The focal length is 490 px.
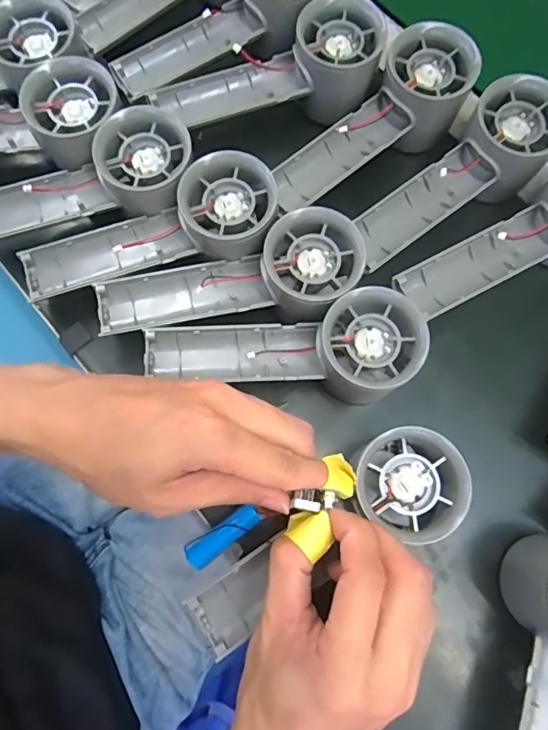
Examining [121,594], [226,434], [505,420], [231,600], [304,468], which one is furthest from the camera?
[121,594]

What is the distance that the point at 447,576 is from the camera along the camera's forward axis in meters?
0.29

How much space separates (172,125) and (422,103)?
158 mm

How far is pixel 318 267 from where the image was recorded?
0.29m

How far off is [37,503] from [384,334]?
1.132 ft

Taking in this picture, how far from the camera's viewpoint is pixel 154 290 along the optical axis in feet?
1.00

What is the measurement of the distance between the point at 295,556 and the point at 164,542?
0.25 metres

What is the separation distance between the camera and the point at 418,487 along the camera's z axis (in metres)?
0.26

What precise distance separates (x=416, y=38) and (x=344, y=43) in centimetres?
4.6

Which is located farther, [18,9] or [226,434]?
[18,9]

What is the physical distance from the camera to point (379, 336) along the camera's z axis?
28.0cm

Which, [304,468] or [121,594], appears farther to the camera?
[121,594]

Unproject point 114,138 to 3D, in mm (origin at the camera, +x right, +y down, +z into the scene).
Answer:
(-97, -139, 302)

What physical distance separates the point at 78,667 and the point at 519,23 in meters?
0.96

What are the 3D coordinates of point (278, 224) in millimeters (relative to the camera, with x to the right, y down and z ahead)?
(2, -81, 285)

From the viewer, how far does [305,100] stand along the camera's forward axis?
343 millimetres

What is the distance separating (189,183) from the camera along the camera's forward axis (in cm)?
29.3

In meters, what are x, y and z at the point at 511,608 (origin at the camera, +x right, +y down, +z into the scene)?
(0.134, 0.138, 0.280)

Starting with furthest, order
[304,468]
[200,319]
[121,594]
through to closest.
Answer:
1. [121,594]
2. [200,319]
3. [304,468]

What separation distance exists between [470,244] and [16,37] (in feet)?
1.05

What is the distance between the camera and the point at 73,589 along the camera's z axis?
0.39 m

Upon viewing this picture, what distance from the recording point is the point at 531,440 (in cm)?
31.7

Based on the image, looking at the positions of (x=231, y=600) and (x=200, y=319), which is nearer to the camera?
(x=231, y=600)
